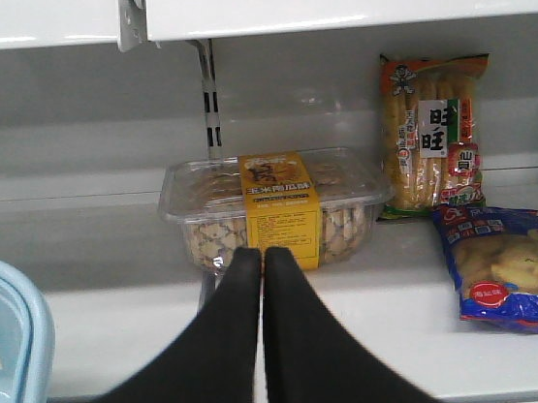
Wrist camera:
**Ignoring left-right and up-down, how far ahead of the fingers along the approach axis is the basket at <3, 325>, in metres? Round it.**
0.13 metres

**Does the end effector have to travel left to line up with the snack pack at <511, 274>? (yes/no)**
no

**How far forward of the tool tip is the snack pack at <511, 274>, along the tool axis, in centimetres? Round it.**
25 centimetres

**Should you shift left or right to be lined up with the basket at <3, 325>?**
left

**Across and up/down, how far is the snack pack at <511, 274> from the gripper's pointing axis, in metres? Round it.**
right: 0.22 metres; down: 0.17 metres

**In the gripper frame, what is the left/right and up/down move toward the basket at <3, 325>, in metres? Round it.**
left: 0.16 metres; down: 0.12 metres

